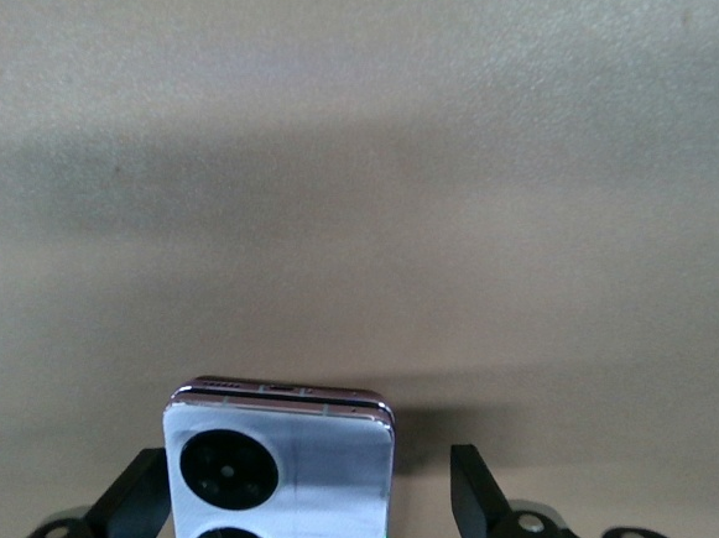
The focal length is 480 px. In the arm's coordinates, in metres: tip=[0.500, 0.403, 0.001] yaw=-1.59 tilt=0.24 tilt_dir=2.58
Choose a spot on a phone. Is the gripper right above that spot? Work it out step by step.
Phone: at (280, 466)
Where the gripper would land: (310, 454)
Error right in the image ≈ -0.006 m
Error up in the image ≈ 0.007 m (as if seen from straight overhead; perspective puts the point's pixel below the landing spot)
Image right, in the arm's axes = (cos(yaw), sin(yaw)) = (cos(-1.59), sin(-1.59)) = (-0.019, -1.000)
Image up, in the arm's axes = (-sin(yaw), cos(yaw)) = (1.000, -0.019)
Move = error right × image right + error up × image up = -0.006 × (-0.019, -1.000) + 0.007 × (1.000, -0.019) = (0.007, 0.006) m
Target = tip + move = (0.500, 0.403) + (0.007, 0.006) = (0.507, 0.409) m
Length of the move = √(0.007² + 0.006²) = 0.009 m
Lined up (within 0.02 m)? 0.009 < 0.02, so yes
